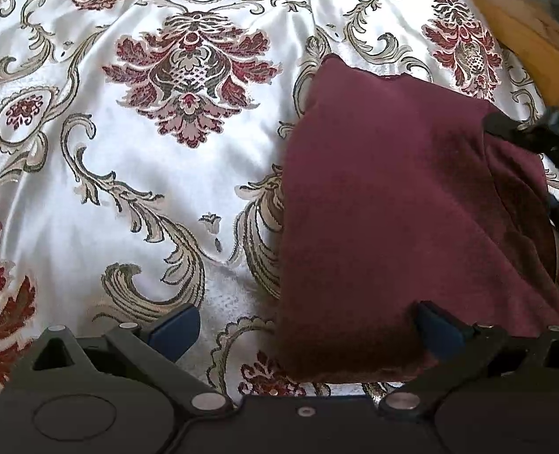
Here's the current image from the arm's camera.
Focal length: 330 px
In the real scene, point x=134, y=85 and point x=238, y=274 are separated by 190 mm, point to point.
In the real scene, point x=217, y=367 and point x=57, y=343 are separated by 92 mm, point to point.
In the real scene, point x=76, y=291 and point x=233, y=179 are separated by 132 mm, point to point.
